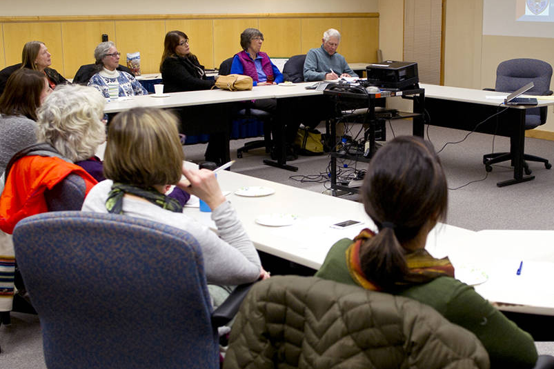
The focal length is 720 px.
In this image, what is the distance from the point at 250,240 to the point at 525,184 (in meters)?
4.25

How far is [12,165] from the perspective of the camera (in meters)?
2.67

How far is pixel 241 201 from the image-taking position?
9.66ft

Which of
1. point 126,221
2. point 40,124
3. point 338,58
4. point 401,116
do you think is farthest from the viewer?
point 338,58

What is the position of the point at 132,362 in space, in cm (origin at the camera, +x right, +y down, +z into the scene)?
(-36, 44, 181)

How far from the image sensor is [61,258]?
1690mm

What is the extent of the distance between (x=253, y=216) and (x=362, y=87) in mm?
2999

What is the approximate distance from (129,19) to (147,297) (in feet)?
21.9

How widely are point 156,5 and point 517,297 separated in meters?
6.91

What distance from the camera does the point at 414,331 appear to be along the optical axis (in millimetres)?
1318

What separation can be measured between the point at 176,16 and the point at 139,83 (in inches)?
70.8

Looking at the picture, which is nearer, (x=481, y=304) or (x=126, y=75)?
(x=481, y=304)

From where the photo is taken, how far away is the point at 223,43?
8.63 m

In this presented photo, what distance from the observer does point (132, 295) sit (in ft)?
5.57

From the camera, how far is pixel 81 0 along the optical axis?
300 inches

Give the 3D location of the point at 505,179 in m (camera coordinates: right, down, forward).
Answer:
(1.93, -0.04, 6.06)

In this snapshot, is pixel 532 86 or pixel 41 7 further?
pixel 41 7

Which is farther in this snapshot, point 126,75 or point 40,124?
point 126,75

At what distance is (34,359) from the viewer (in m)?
3.13

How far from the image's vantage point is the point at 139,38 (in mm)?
8000

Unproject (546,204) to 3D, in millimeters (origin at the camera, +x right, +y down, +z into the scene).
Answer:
(1985, 147, 5289)

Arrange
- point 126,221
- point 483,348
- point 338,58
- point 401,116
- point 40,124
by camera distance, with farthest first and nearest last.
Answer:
point 338,58, point 401,116, point 40,124, point 126,221, point 483,348

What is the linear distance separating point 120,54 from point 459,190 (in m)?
4.17
